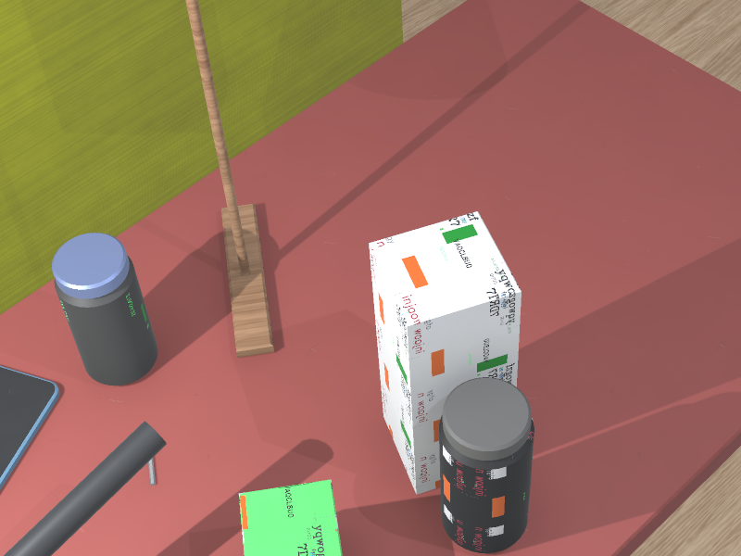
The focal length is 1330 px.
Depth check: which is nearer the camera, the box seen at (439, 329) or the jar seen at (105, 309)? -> the box
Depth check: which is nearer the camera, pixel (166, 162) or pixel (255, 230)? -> pixel (255, 230)
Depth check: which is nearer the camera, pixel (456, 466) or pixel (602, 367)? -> pixel (456, 466)
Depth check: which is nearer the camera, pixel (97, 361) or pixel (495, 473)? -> pixel (495, 473)
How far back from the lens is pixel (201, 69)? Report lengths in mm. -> 941 mm
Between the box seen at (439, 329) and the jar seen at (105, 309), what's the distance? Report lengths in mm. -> 281 mm
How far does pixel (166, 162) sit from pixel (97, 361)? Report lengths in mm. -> 471 mm
